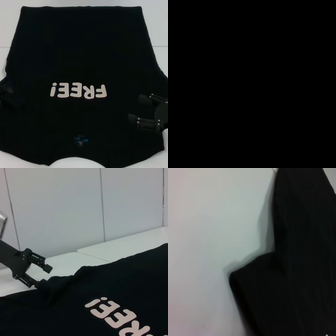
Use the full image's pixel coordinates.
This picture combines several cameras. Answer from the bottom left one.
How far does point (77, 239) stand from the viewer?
0.94 metres

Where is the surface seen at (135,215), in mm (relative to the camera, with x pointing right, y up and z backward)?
(260, 185, -1078)

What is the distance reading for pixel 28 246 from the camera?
842 millimetres

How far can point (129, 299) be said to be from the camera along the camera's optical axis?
0.45m

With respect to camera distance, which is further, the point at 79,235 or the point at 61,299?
the point at 79,235

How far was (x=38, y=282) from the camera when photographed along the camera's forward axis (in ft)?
1.73

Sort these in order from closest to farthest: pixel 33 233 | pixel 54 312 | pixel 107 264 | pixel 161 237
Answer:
pixel 54 312 → pixel 107 264 → pixel 33 233 → pixel 161 237

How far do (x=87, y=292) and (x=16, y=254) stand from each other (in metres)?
0.19

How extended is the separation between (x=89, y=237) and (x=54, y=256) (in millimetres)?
186

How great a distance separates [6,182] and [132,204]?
0.59 m

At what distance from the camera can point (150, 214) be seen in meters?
1.13

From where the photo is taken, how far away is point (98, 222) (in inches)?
38.45

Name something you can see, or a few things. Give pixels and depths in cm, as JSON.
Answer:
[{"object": "pale grey panelled wall", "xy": [68, 206], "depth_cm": 89.2}]

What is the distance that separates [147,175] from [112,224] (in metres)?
0.30

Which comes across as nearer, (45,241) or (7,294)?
(7,294)

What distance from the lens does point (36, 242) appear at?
856 millimetres

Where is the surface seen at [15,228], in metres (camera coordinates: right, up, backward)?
(-0.261, 0.088, -0.810)

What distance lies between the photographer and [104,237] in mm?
1008
